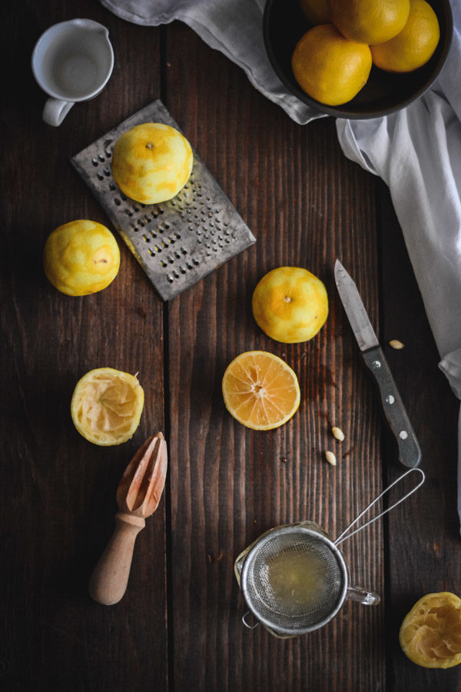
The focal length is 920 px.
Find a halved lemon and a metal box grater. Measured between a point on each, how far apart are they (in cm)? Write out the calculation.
Halved lemon: pixel (107, 406), depth ≈ 87.5 cm
Metal box grater: pixel (170, 222), depth ≈ 89.7 cm
Gap across the image ≈ 18.7 cm
Depth gap = 89.7 - 87.5 = 2.2 cm
Straight-line distance = √(gap across the image² + depth gap²) = √(18.7² + 2.2²) = 18.8 cm
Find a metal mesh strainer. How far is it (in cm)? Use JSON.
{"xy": [303, 573], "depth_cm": 86.0}
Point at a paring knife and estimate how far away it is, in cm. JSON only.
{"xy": [379, 369], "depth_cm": 89.4}
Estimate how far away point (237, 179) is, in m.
0.920
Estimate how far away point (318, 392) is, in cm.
90.9
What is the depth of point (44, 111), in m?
0.885
